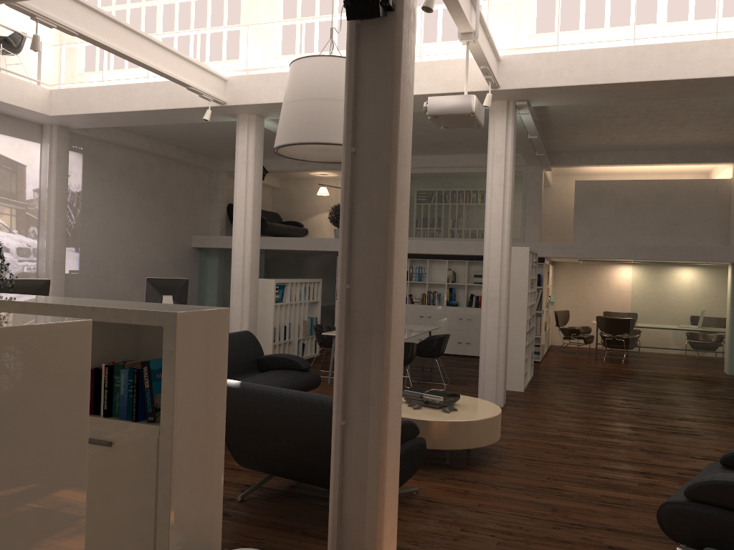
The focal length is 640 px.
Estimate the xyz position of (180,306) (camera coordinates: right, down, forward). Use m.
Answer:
(-1.15, 0.20, 3.91)

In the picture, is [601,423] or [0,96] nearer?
[601,423]

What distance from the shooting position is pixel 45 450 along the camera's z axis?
8.80 ft

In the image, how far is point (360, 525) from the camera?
14.4 ft

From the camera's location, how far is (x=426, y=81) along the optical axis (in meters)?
10.0

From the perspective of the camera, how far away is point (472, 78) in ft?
32.1

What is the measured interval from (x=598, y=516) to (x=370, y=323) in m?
3.16

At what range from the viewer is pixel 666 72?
29.1ft

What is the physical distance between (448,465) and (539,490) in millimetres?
1106

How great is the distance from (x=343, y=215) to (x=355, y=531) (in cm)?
220

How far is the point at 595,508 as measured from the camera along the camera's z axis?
6010mm

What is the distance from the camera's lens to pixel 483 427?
7072 millimetres

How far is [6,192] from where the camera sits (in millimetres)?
12786

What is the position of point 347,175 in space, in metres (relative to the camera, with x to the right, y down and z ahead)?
(-0.14, -0.69, 4.44)

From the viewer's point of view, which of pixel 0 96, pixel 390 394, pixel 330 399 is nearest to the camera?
pixel 390 394

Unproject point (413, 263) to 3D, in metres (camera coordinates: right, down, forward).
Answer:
(1.28, -0.32, 17.29)

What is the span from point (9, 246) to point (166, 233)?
5.07 meters

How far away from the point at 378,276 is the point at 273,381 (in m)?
4.85

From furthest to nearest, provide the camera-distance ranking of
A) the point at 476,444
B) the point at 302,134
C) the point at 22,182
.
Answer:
1. the point at 22,182
2. the point at 302,134
3. the point at 476,444

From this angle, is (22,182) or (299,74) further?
(22,182)

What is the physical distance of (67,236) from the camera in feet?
47.0

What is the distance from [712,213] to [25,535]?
1641cm

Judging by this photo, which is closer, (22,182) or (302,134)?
(302,134)
